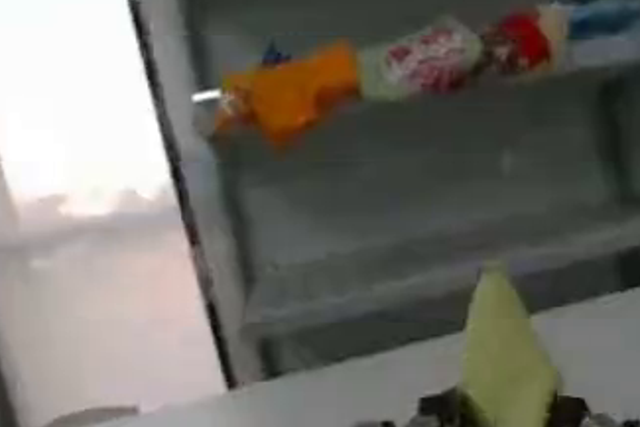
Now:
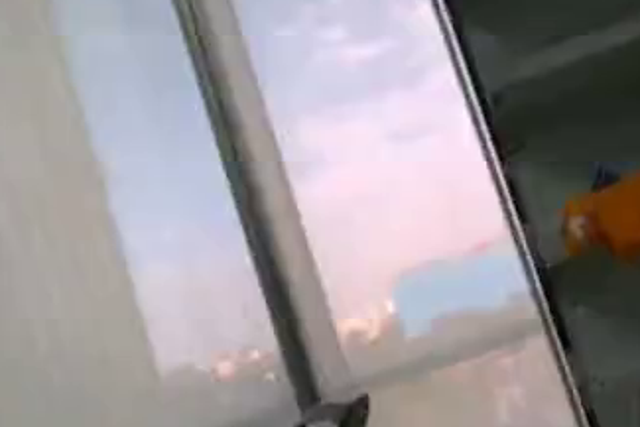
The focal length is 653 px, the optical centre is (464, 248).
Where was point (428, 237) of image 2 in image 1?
[113, 91]
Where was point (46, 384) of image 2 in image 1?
out of view
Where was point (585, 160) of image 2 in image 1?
[288, 36]
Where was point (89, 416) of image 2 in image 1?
out of view
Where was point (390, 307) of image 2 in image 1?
[62, 164]
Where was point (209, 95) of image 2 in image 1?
out of view
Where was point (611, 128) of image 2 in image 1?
[319, 7]
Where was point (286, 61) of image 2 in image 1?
out of view
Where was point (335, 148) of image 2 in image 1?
out of view
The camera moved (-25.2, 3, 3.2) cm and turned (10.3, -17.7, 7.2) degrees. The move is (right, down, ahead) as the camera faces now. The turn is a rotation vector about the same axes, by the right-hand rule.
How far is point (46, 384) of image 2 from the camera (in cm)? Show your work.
Match in image 1: out of view, so can't triangulate
Estimated depth ≈ 187.0 cm
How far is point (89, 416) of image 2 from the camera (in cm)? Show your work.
Match in image 1: out of view, so can't triangulate
Estimated depth ≈ 185.7 cm
